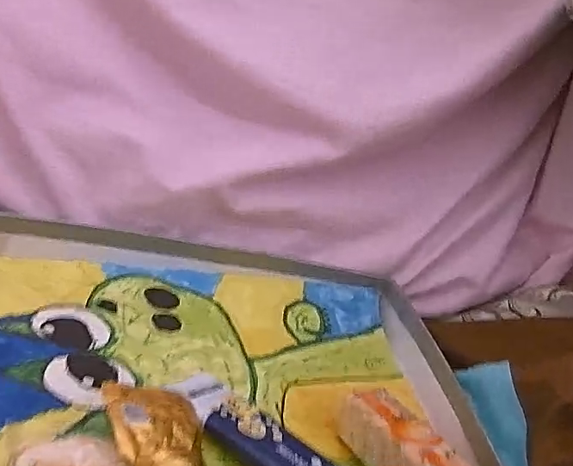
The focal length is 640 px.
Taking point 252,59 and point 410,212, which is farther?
point 410,212

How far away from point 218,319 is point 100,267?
90mm

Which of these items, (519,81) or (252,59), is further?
(519,81)

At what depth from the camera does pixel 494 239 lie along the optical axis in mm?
550

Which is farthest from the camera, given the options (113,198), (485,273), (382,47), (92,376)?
(485,273)

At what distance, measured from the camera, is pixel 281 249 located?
1.606ft

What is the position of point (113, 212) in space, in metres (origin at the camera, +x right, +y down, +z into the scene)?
(-0.118, -0.015, 0.432)

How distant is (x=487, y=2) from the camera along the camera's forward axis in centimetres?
51.2

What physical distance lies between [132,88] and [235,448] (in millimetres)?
246

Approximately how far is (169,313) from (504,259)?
30.6cm

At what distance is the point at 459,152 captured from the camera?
1.734ft

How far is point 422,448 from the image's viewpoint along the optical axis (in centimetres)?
32.8

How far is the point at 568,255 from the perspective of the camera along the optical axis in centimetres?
56.3

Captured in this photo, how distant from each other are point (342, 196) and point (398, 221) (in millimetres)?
57

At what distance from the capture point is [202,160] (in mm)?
442

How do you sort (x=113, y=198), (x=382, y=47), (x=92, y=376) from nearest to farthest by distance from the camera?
(x=92, y=376) → (x=113, y=198) → (x=382, y=47)

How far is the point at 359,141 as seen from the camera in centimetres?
47.4

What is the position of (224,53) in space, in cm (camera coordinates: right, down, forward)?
(-3.9, -12.4, 43.1)

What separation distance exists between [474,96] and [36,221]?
1.153 ft

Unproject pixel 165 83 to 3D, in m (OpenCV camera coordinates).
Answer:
(-0.080, -0.104, 0.430)

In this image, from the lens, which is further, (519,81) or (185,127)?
(519,81)

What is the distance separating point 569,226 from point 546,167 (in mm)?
61

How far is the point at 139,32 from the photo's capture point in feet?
1.36
